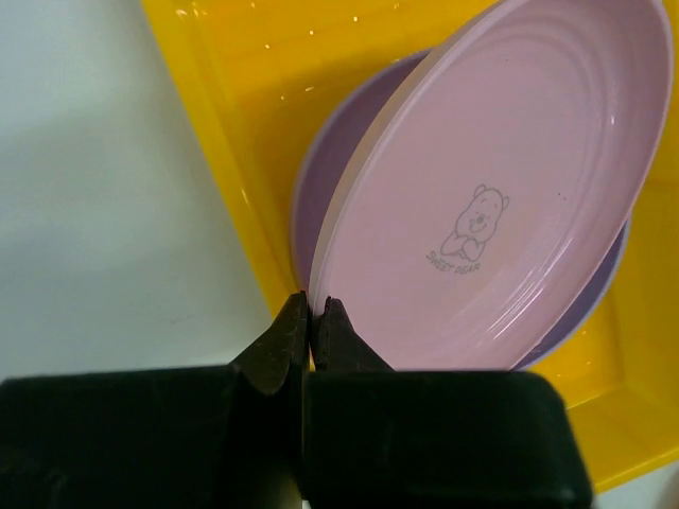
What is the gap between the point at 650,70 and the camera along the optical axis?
15.2 centimetres

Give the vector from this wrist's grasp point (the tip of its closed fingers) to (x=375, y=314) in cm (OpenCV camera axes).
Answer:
(1.9, 0.5, 1.7)

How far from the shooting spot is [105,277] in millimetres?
240

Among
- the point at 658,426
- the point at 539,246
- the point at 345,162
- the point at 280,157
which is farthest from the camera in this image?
the point at 658,426

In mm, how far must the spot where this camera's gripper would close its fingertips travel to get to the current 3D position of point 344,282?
11

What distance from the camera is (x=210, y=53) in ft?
0.720

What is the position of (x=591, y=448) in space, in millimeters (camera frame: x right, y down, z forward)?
(175, 137, 291)

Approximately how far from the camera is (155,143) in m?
0.228

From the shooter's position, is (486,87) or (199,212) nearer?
(486,87)

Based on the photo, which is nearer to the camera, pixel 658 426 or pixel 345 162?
pixel 345 162

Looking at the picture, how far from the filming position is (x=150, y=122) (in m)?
0.225

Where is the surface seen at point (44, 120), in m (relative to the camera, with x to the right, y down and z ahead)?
(-0.157, -0.071, 0.216)

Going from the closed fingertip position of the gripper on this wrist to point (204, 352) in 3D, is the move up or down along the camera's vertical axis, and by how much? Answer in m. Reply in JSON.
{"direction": "down", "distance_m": 0.043}

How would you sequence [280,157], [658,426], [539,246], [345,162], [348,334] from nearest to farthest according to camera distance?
[348,334]
[539,246]
[345,162]
[280,157]
[658,426]

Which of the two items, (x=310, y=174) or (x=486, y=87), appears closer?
(x=486, y=87)

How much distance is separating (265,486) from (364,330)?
0.111 metres

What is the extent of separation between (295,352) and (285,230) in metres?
0.161

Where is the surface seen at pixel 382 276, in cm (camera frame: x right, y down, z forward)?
(1.5, 0.8, 16.0)

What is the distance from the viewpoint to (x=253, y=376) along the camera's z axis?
0.254ft

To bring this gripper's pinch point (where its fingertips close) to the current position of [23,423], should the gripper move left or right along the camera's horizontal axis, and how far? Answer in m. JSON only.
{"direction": "left", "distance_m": 0.018}

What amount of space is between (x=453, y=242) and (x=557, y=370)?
0.205 metres

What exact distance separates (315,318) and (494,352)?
0.121 m

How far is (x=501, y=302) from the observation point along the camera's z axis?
198mm

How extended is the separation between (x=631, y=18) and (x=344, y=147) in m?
0.123

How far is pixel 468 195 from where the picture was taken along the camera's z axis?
160mm

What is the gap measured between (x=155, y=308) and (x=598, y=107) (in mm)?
249

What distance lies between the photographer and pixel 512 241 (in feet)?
0.601
